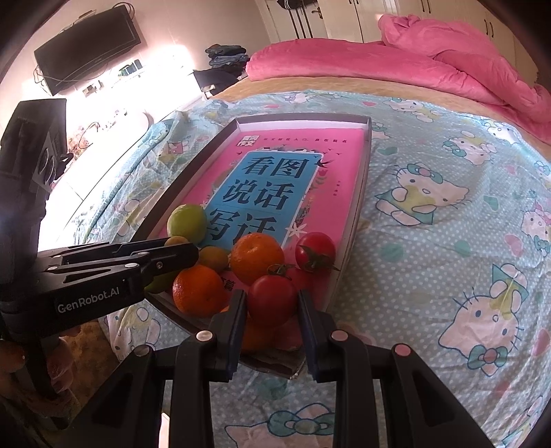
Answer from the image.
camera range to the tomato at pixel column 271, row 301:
4.2 inches
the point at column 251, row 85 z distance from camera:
23.3 inches
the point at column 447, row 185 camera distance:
7.0 inches
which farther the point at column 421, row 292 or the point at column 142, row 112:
the point at column 142, row 112
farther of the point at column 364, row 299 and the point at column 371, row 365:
the point at column 364, row 299
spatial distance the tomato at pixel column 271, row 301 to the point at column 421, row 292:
4.8 inches
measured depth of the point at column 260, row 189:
9.2 inches
